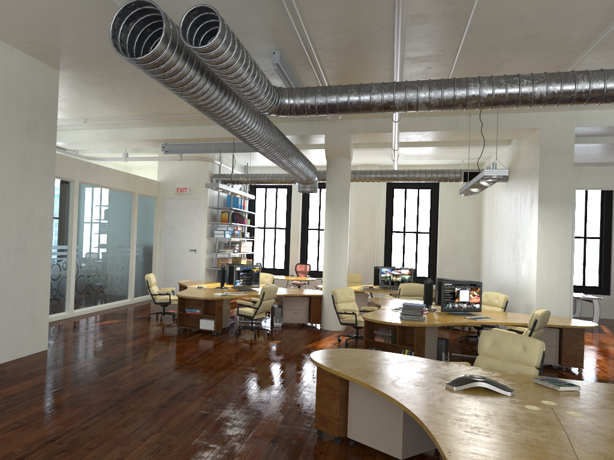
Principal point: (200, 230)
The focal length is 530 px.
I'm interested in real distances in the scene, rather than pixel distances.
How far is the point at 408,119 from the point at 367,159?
5612mm

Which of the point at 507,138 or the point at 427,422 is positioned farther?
the point at 507,138

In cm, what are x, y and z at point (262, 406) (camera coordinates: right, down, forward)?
(69, 198, 595)

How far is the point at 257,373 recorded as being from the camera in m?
7.42

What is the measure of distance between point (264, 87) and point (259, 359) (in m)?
4.44

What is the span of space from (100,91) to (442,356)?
23.9 ft

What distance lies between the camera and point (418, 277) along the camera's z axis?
17.2 m

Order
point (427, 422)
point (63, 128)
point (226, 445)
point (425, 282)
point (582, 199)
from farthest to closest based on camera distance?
point (582, 199)
point (63, 128)
point (425, 282)
point (226, 445)
point (427, 422)

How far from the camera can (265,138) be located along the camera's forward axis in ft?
26.6

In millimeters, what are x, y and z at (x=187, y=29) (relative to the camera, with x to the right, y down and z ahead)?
(-112, -1670, 4428)

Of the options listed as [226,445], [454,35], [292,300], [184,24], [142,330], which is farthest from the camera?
[292,300]

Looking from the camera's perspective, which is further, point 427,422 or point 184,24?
point 184,24

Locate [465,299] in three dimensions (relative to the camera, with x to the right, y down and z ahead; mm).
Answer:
(4438, 1171, 8911)

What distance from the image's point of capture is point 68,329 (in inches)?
402

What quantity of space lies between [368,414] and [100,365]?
13.4 ft

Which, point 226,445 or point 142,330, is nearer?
point 226,445

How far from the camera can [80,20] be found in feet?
21.1

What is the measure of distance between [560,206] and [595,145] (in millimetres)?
3568

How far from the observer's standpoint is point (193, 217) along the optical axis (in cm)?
1561

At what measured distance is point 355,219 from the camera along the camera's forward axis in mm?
17352

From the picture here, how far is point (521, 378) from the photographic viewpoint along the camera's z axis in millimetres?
4632

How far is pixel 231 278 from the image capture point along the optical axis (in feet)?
40.5

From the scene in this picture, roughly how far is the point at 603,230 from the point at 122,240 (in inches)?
545
